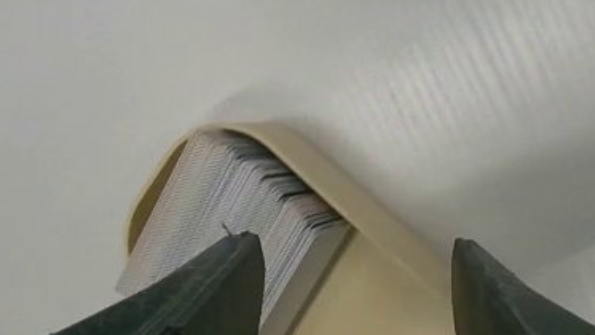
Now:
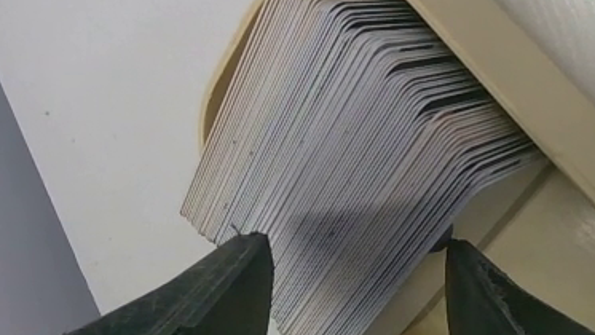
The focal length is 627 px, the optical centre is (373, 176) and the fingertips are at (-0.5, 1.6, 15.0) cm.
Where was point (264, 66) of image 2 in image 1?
[182, 184]
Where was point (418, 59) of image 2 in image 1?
[275, 173]
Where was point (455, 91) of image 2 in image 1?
[296, 189]
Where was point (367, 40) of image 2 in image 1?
[247, 164]
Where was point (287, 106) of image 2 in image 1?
[198, 207]
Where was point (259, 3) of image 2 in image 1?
[172, 151]
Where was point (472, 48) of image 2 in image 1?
[302, 167]
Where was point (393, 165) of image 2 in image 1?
[265, 230]
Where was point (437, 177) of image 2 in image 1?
[291, 234]
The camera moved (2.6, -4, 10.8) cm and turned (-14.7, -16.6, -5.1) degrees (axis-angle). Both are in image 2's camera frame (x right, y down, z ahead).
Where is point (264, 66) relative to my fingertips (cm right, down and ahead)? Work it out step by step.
Match in image 1: (182, 184)
Lens distortion: small
Corrected for the turn = (182, 184) rotated by (14.7, 16.6, 5.1) degrees = (374, 13)
Shift in x = 374 - 264 = 110 px
Pixels from centre = 374 - 373 = 1 px
Depth = (focal length · move right - pixels from centre · move ahead) / shift = (627 · 2.6 - 1 · 10.8) / 110 = (1630.2 - 10.8) / 110 = 1619.4 / 110 = 14.7 cm
Right of the camera = (x - centre x) · depth / focal length = (264 - 373) · 14.7 / 627 = -2.6 cm
Down from the camera = (y - centre y) · depth / focal length = (66 - 176) · 14.7 / 627 = -2.6 cm
Offset = (right, down, depth) - fingertips = (-2.6, -2.6, 14.7) - (-0.5, 1.6, 15.0) = (-2.1, -4.2, -0.3) cm
Between the fingers? no
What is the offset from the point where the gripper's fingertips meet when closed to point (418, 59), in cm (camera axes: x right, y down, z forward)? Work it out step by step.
Match in image 1: (275, 173)
Lens distortion: small
Corrected for the turn = (275, 173) rotated by (14.7, 16.6, 5.1) degrees = (467, 7)
Shift in y = 7 - 59 = -52 px
Pixels from centre = 7 - 176 = -169 px
Depth = (focal length · move down - pixels from centre · move ahead) / shift = (627 · (-4) - (-169) · 10.8) / (-52) = (-2508 - (-1825.2)) / (-52) = -682.8 / (-52) = 13.1 cm
Right of the camera = (x - centre x) · depth / focal length = (418 - 373) · 13.1 / 627 = 0.9 cm
Down from the camera = (y - centre y) · depth / focal length = (59 - 176) · 13.1 / 627 = -2.4 cm
Offset = (right, down, depth) - fingertips = (0.9, -2.4, 13.1) - (-0.5, 1.6, 15.0) = (1.4, -4.0, -1.9) cm
Between the fingers? no
